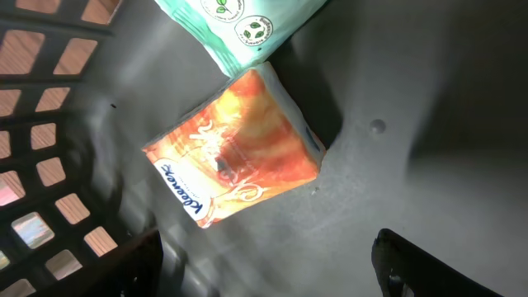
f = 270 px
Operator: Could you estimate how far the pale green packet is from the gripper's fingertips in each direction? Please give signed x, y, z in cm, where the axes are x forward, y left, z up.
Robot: (0.2, 0.8, 7.7)
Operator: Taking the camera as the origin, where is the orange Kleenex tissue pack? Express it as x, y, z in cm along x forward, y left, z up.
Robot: (11.0, 1.0, -0.2)
